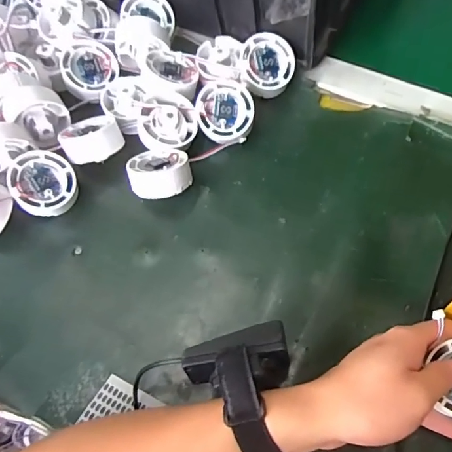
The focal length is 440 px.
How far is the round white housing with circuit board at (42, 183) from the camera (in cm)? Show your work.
Endpoints: (6, 184), (78, 184)
True size ≈ 6.5 cm
Apparent size = 78 - 6 = 72 px
Distance from the camera = focal length × true size / apparent size = 440 × 6.5 / 72 = 39.7 cm
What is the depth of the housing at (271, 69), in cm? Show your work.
Endpoints: (268, 32), (268, 98)
True size ≈ 6.7 cm
Apparent size = 98 - 32 = 66 px
Distance from the camera = focal length × true size / apparent size = 440 × 6.7 / 66 = 44.7 cm
